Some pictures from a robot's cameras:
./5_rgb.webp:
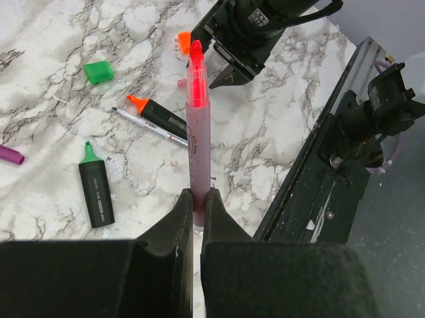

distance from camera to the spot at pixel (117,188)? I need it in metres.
Approximately 0.310 metres
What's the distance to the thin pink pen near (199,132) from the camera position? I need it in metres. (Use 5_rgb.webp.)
Approximately 0.121 metres
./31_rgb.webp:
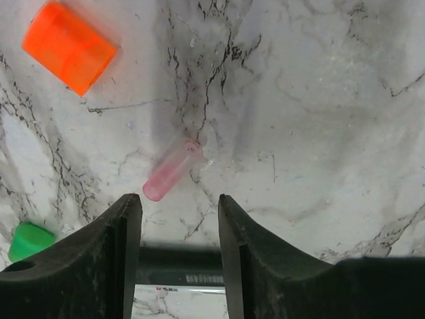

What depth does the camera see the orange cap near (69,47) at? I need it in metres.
Approximately 0.128 metres
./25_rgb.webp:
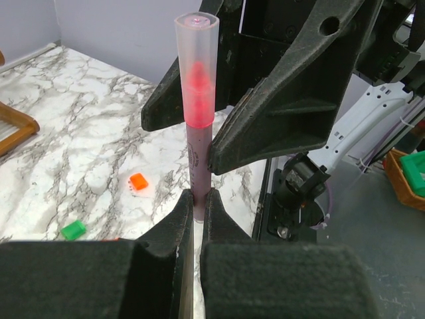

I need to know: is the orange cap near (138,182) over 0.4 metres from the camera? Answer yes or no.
Yes
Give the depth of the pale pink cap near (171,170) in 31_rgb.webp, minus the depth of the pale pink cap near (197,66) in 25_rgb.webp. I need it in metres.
0.090 metres
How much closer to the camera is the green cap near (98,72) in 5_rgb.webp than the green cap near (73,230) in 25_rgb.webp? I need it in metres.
0.092 metres
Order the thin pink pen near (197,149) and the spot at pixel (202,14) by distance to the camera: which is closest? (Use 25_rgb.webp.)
The spot at pixel (202,14)
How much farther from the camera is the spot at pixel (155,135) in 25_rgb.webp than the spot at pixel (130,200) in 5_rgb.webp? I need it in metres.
0.340 metres
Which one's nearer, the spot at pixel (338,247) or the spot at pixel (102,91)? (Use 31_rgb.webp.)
The spot at pixel (102,91)
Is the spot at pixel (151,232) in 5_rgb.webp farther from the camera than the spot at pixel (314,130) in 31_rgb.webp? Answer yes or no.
No
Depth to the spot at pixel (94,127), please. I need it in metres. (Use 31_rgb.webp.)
Approximately 0.165 metres
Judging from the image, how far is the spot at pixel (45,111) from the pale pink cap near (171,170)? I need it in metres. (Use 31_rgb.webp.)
Approximately 0.071 metres
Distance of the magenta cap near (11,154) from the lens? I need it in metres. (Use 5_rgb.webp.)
Approximately 0.269 metres
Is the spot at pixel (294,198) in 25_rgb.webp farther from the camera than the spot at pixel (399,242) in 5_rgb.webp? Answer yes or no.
Yes
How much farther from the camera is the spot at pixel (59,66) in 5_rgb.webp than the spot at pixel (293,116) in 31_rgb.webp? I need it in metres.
0.178 metres
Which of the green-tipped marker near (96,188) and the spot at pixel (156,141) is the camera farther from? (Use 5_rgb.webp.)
The spot at pixel (156,141)
